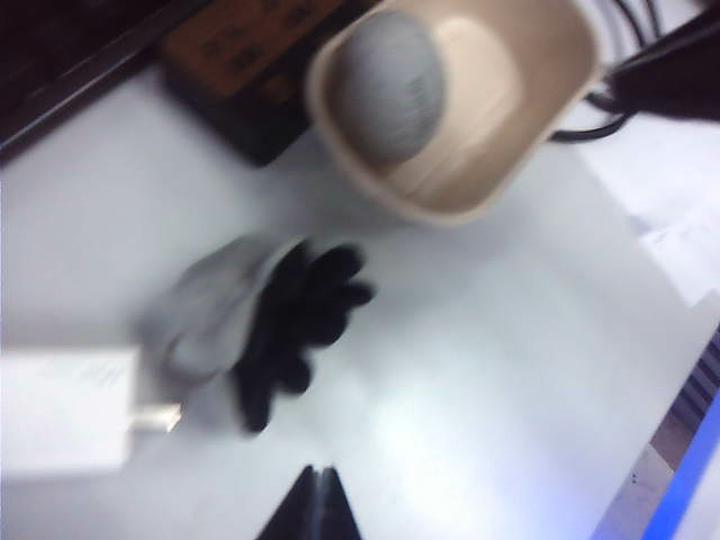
* **gripper lateral delta to the octopus @ (x=264, y=320):** left 3.0 centimeters
* **fingers to the octopus @ (x=264, y=320) forward along the gripper's axis:** 9.0 centimeters
